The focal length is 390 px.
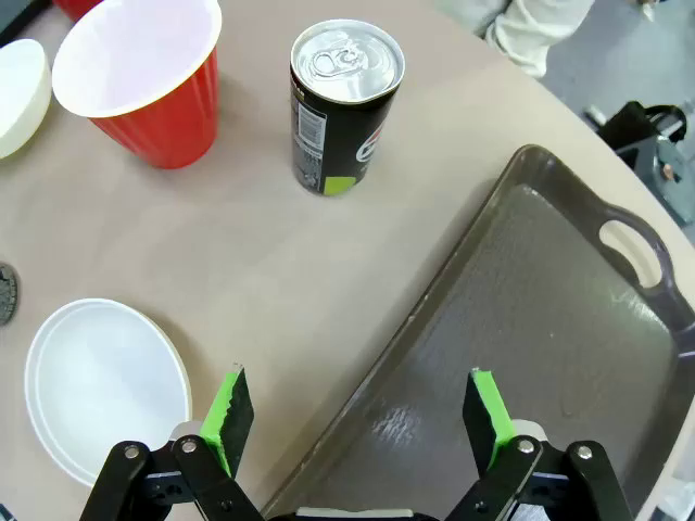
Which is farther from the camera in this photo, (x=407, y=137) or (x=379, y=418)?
(x=407, y=137)

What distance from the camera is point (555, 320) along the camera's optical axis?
0.269m

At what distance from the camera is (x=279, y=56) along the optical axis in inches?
11.06

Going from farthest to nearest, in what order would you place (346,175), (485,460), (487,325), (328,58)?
(487,325) → (346,175) → (328,58) → (485,460)

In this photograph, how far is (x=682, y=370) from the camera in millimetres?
276

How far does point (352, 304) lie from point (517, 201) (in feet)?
0.490

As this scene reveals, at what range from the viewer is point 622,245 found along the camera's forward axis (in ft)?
0.947

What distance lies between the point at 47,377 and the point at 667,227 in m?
0.543

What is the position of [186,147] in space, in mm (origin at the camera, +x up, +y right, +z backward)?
(77, -105, -225)

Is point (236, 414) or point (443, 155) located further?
point (443, 155)

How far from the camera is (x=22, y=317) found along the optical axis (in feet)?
0.720

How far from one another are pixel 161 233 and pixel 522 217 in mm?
262

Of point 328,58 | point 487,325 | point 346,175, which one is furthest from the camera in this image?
point 487,325

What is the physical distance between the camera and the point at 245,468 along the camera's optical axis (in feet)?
0.743

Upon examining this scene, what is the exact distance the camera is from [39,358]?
0.195 m

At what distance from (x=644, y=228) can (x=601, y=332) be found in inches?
3.71

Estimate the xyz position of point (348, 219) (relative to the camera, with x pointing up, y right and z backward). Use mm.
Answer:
(33, -3, -264)

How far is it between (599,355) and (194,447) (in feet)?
0.989

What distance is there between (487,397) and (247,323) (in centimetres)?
17.0

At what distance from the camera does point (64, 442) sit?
0.659 feet

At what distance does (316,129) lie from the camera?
18.1cm

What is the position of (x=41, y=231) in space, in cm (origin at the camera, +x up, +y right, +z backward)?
(2.9, -23.7, -23.3)
